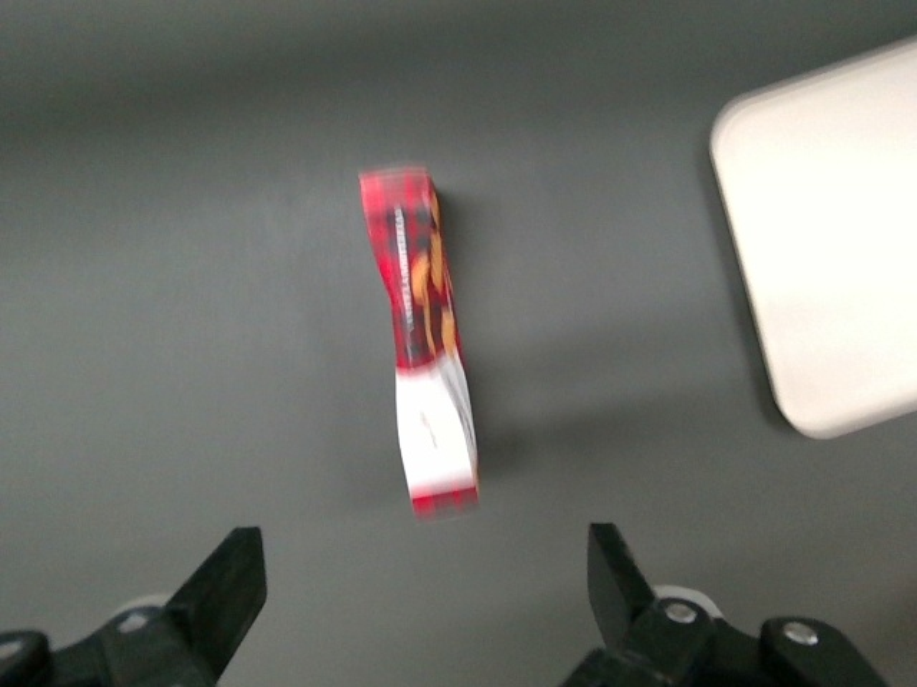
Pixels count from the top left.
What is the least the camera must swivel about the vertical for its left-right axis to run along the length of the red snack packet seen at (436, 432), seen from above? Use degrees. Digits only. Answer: 80
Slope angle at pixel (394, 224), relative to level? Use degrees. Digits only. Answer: 5
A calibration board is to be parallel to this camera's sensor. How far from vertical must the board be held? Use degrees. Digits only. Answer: 83
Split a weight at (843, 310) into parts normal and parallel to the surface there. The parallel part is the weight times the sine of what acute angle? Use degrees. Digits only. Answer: 0
